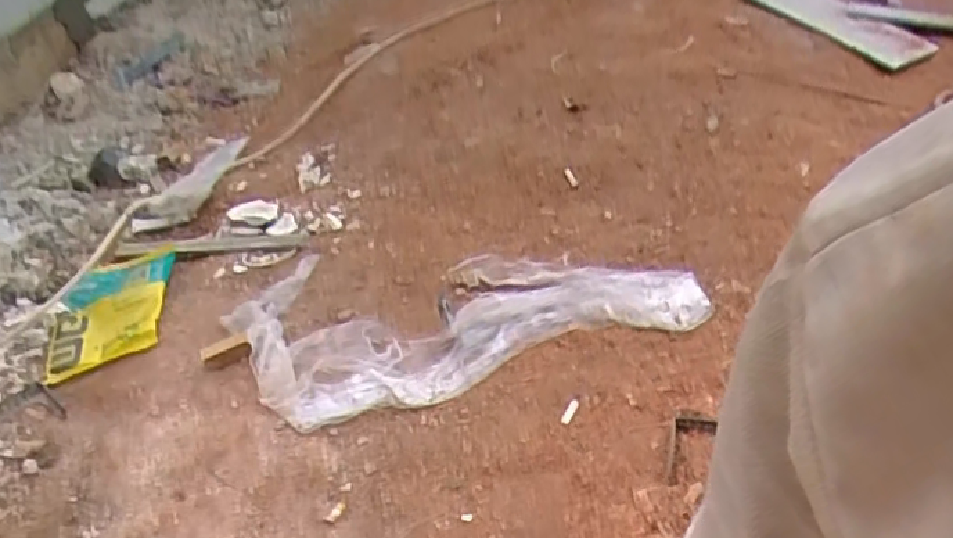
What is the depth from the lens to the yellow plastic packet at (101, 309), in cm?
109.6
